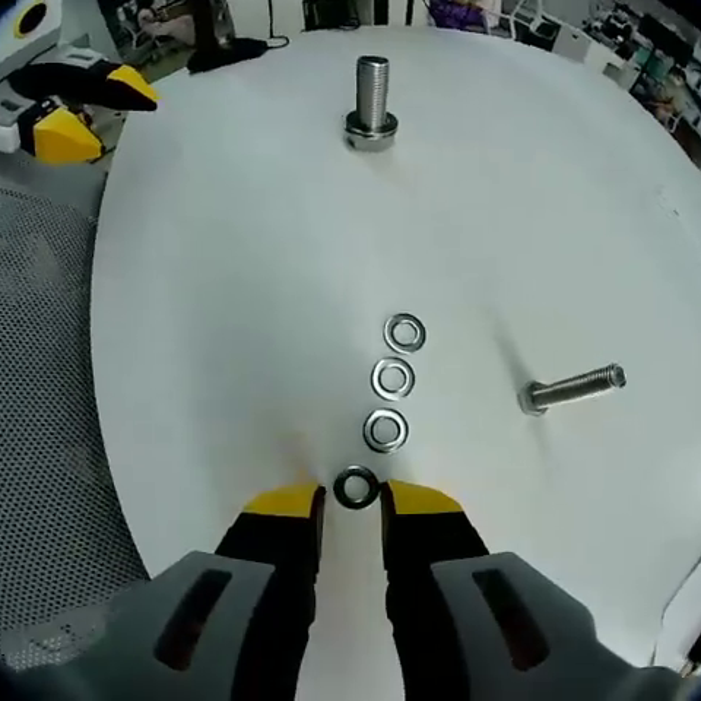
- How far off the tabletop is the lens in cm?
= 13.7
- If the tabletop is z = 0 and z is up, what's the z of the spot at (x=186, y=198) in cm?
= 0.0
